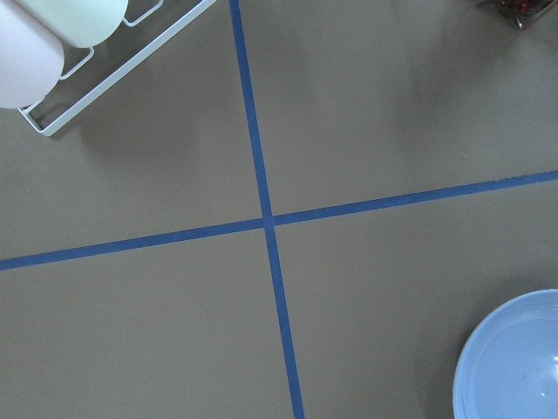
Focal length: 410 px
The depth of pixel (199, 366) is 38.8 centimetres.
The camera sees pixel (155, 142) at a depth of 40.8 centimetres.
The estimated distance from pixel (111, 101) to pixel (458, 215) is 36.9 centimetres.
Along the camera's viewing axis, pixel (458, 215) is 40.8 centimetres out.
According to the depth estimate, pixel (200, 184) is 40.5 centimetres from the camera.
